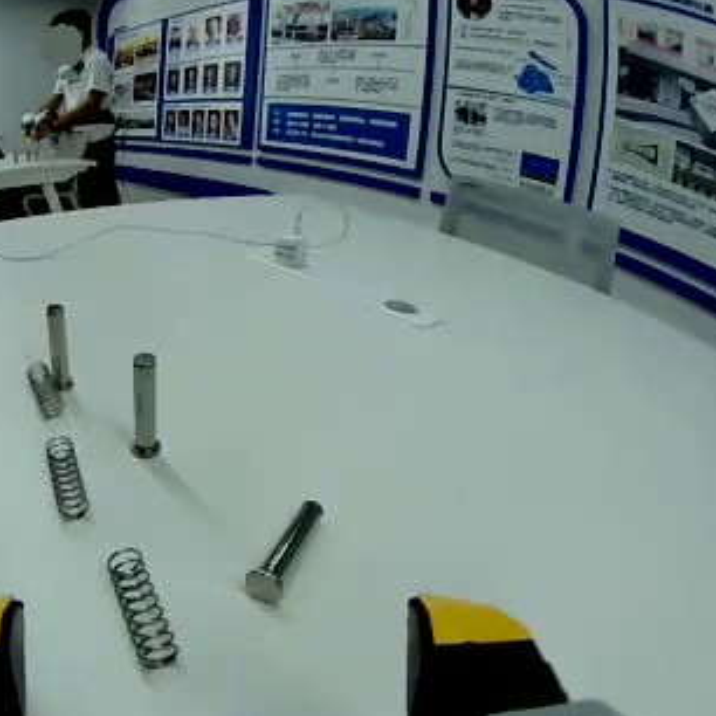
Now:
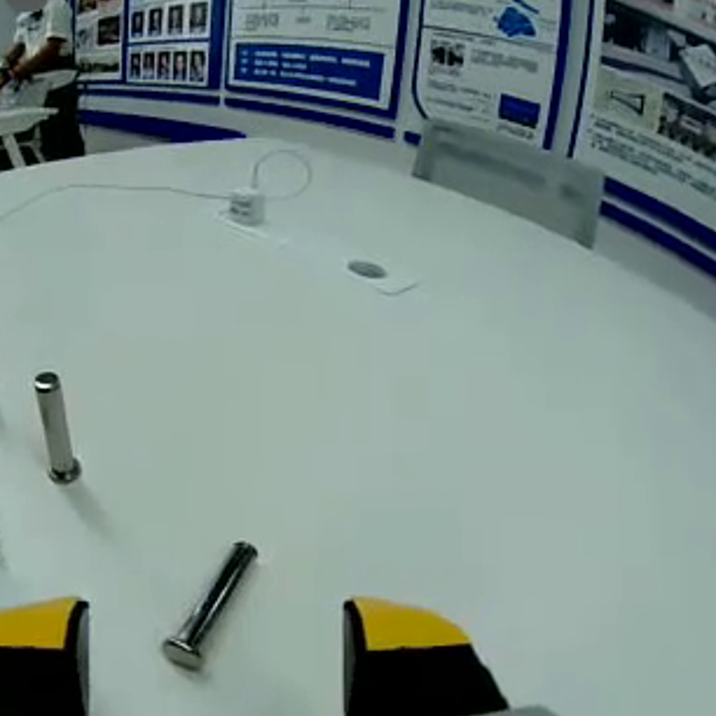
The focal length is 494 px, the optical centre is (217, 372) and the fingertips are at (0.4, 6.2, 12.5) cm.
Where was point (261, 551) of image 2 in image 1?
[325, 511]
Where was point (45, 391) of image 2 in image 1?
[143, 368]
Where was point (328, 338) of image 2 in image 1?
[370, 359]
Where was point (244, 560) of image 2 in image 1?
[312, 515]
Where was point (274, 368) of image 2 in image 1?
[325, 380]
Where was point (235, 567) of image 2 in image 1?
[305, 519]
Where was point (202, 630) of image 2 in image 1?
[284, 562]
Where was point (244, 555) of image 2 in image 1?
[312, 511]
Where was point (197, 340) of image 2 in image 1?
[255, 355]
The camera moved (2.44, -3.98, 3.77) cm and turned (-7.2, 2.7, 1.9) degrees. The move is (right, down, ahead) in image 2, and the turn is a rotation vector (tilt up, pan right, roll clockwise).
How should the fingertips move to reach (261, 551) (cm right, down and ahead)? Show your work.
Match in image 1: (325, 511)
Lens distortion: small
With the camera's turn undone = (325, 511) rotated by (7.2, -2.7, -1.9) degrees = (302, 442)
Disparity in y = 442 − 551 = -109 px
Pixels from centre = 442 − 372 = 70 px
Depth = (focal length × move down − pixels from centre × move ahead) ÷ disparity = (494 × (-3.98) − 70 × 3.77) ÷ (-109) = (-1966.12 − 263.9) ÷ (-109) = -2230.02 ÷ (-109) = 20.5 cm
Right of the camera ≈ 1.9 cm
Down from the camera ≈ 7.8 cm
Offset = (right, down, depth) − fingertips = (1.9, 7.8, 20.5) − (0.4, 6.2, 12.5) = (1.5, 1.6, 8.0) cm
If I closed now, would that point be between the fingertips? no
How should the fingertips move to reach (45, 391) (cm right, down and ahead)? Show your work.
Match in image 1: (143, 368)
Lens distortion: small
With the camera's turn undone = (143, 368) rotated by (7.2, -2.7, -1.9) degrees = (117, 308)
Disparity in y = 308 − 391 = -83 px
Pixels from centre = 308 − 372 = -64 px
Depth = (focal length × move down − pixels from centre × move ahead) ÷ disparity = (494 × (-3.98) − (-64) × 3.77) ÷ (-83) = (-1966.12 − (-241.28)) ÷ (-83) = -1724.84 ÷ (-83) = 20.8 cm
Right of the camera ≈ -7.5 cm
Down from the camera ≈ 0.9 cm
Offset = (right, down, depth) − fingertips = (-7.5, 0.9, 20.8) − (0.4, 6.2, 12.5) = (-7.9, -5.3, 8.3) cm
If I closed now, would that point be between the fingertips? no
